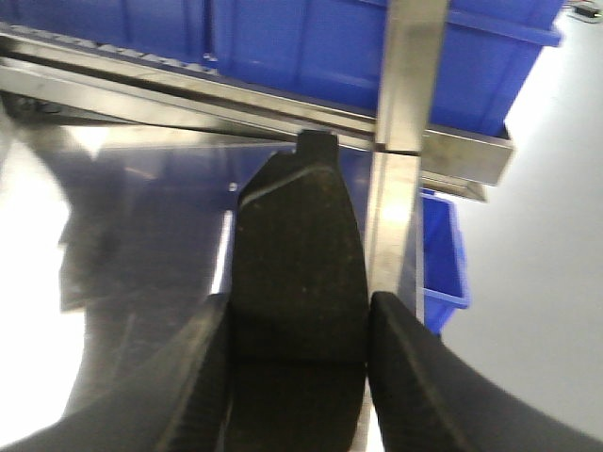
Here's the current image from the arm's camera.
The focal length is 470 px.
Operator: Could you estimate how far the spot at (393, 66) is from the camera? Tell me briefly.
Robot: Depth: 22.3 inches.
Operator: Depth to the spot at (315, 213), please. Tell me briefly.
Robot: Maybe 4.2 inches.
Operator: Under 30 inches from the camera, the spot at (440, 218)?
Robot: Nope
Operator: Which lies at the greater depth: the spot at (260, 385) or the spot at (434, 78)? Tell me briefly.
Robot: Farther: the spot at (434, 78)
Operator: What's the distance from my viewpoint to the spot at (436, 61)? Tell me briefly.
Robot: That's 21.7 inches.
